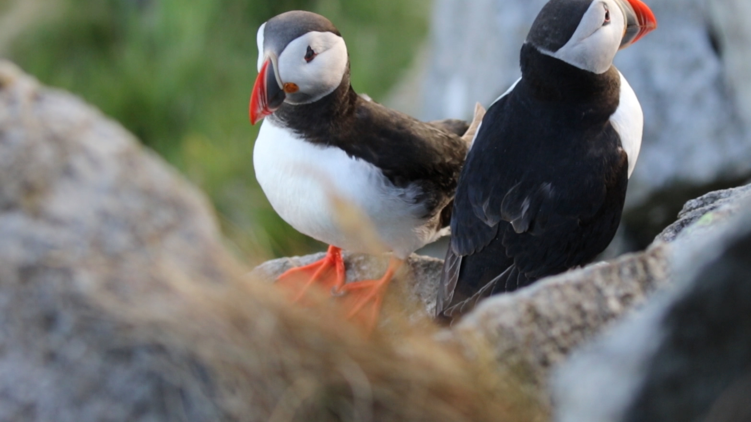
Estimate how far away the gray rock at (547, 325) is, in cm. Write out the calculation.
Endpoints: (518, 377), (666, 244)
Real size ≈ 11.5 cm
Size in the image = √((666 - 518)² + (377 - 244)²) = 199 px
Focal length ≈ 10660 px
Depth = focal length × real size / size in the image = 10660 × 11.5 / 199 = 616.0 cm
